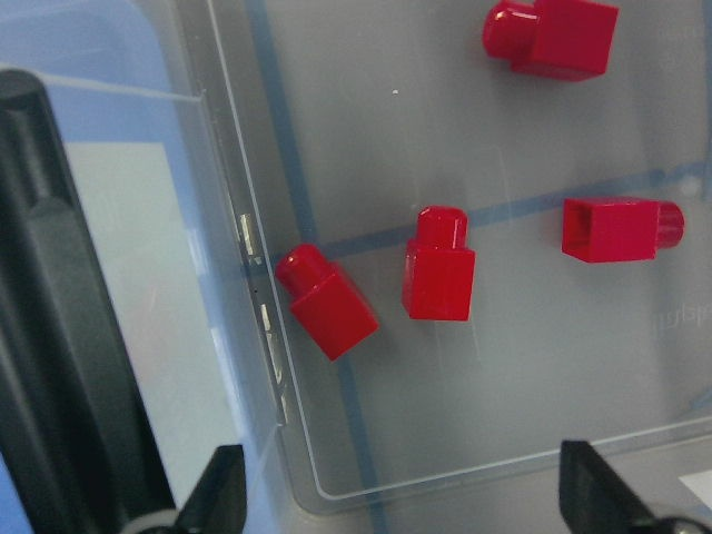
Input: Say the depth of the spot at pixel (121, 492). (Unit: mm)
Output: 129 mm.
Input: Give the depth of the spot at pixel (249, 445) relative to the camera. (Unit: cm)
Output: 28.6 cm.
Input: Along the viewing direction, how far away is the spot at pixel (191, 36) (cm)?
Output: 26.2 cm.
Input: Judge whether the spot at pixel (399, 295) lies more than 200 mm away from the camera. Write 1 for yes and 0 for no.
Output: 1
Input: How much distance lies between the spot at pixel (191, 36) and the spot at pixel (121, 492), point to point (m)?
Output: 0.221 m.
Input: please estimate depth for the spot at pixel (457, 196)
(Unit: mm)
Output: 289 mm.
